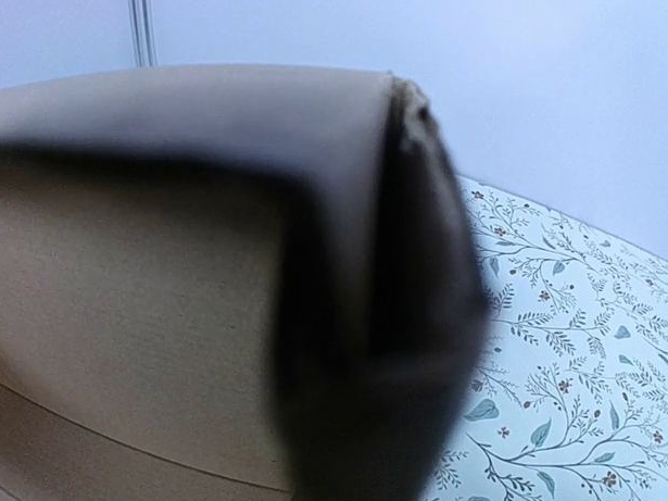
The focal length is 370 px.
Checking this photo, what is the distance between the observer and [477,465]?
24.5 centimetres

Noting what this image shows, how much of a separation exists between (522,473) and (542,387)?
3.48 inches

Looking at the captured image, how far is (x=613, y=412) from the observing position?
272 millimetres

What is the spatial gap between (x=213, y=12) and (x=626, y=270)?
2.462ft

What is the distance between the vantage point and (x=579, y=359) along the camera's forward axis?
31.6cm

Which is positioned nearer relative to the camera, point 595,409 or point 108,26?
point 595,409

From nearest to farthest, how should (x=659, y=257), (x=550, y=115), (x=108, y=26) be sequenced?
(x=550, y=115), (x=659, y=257), (x=108, y=26)

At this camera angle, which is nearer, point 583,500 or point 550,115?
point 583,500

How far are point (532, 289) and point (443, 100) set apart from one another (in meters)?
0.278

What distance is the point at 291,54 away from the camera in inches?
20.09

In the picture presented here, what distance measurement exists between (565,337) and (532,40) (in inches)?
13.94

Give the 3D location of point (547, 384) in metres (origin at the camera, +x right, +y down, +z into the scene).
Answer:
(0.203, 0.127, 0.297)

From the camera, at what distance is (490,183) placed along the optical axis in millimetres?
519

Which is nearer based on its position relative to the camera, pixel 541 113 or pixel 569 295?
pixel 569 295

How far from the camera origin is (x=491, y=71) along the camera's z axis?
0.413 m

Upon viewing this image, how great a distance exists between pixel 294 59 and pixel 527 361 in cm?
51.0

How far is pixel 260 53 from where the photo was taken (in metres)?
0.528

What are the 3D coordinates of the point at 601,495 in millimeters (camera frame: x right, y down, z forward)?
(234, 215, 215)

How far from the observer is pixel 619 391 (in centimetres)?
28.7

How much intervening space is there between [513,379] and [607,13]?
434mm

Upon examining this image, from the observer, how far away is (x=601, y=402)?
28.0 cm

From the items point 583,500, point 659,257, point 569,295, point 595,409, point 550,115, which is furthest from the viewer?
point 659,257

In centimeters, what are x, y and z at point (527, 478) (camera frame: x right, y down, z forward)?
(15.8, 18.7, 23.5)
